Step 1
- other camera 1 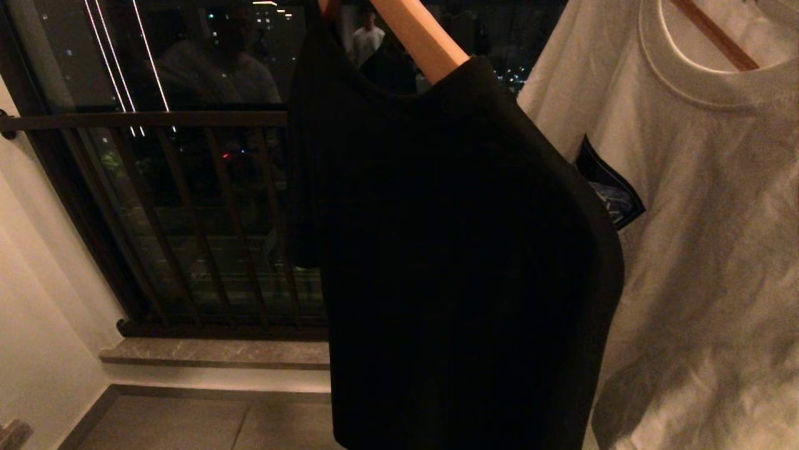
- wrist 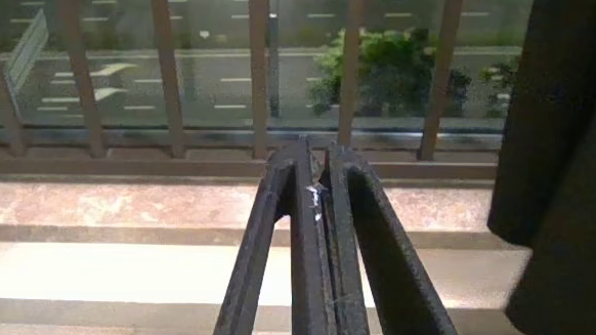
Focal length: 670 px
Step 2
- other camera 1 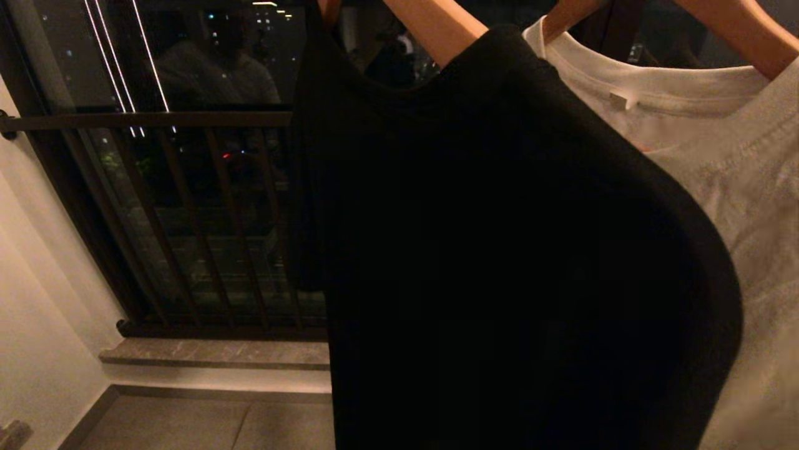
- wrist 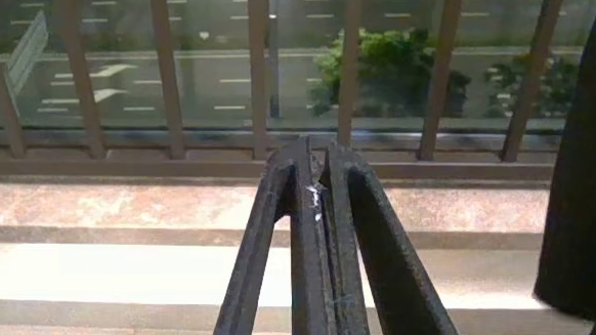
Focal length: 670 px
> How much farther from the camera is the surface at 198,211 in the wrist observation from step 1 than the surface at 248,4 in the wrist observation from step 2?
13.6 centimeters
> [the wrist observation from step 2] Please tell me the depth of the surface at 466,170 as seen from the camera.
about 102.0 centimeters
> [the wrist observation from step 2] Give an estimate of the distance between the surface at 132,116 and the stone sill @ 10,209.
about 23.7 centimeters
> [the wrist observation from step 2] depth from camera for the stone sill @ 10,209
about 100.9 centimeters
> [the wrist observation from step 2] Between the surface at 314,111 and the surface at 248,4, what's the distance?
about 21.0 centimeters
